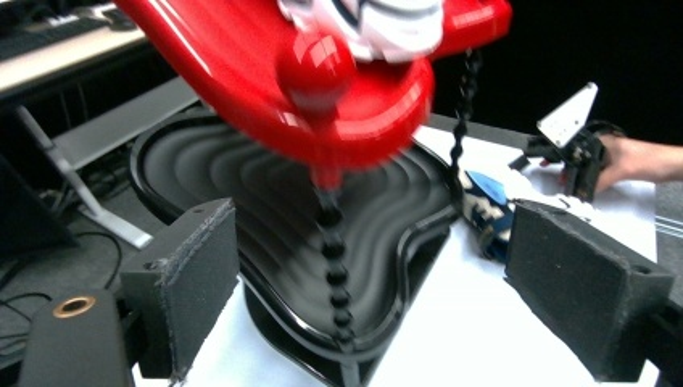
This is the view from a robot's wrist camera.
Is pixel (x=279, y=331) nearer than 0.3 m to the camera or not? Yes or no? No
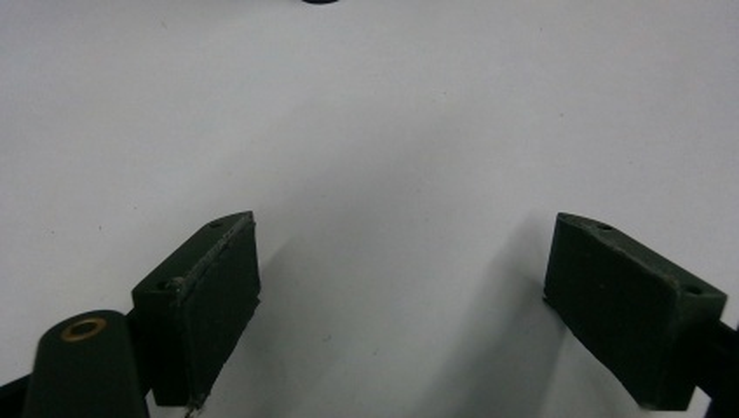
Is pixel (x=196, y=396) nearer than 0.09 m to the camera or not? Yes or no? Yes
